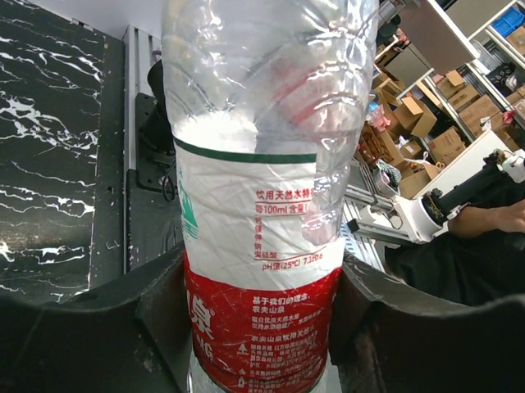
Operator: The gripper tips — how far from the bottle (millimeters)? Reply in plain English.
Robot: The separation between the fingertips and the bottle measures 94 mm.
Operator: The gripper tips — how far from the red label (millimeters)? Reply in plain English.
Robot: The separation between the fingertips and the red label measures 64 mm.
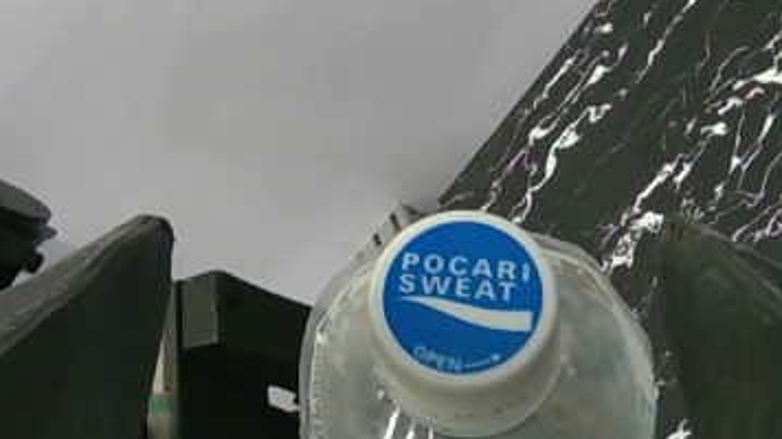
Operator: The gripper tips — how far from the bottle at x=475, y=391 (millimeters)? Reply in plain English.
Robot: The separation between the fingertips and the bottle at x=475, y=391 measures 30 mm.
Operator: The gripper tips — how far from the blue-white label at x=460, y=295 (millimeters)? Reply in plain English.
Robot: The separation between the fingertips and the blue-white label at x=460, y=295 measures 20 mm.
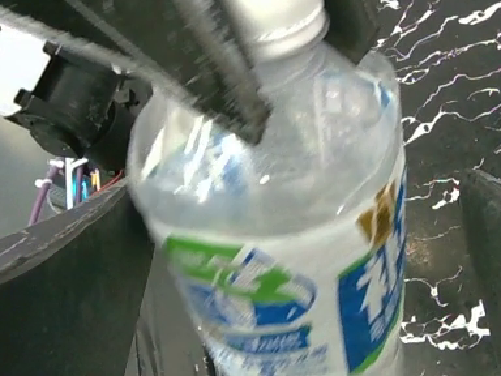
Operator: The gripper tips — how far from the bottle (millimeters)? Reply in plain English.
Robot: The separation between the fingertips and the bottle measures 42 mm.
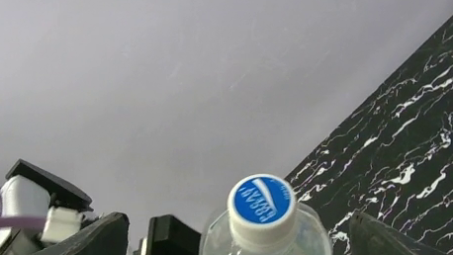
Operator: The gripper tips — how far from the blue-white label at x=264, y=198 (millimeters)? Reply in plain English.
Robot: The separation between the fingertips and the blue-white label at x=264, y=198 measures 21 mm.
